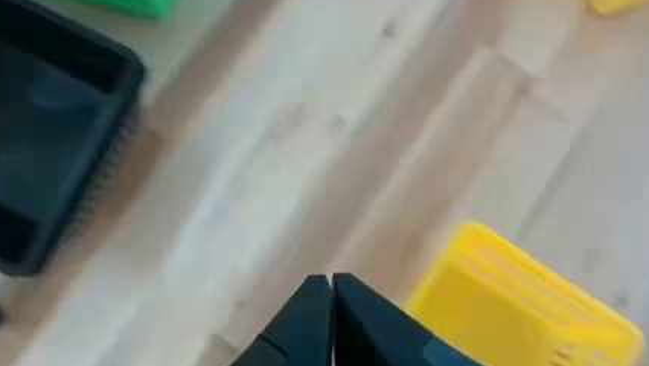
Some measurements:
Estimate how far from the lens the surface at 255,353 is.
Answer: Estimated at 2.7 in.
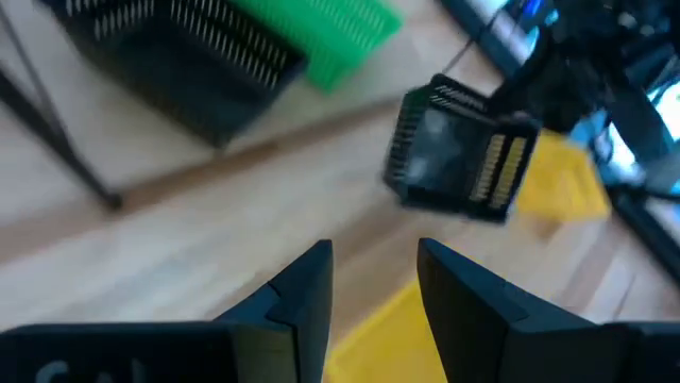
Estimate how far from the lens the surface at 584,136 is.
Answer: Estimated at 23.0 in.
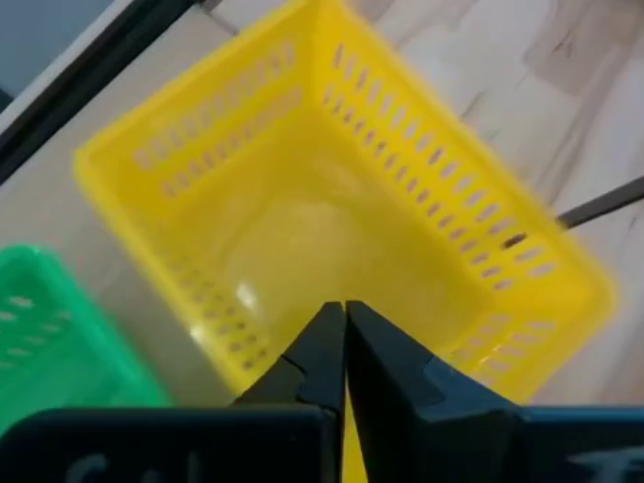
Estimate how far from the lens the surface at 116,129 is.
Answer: Estimated at 5.5 in.
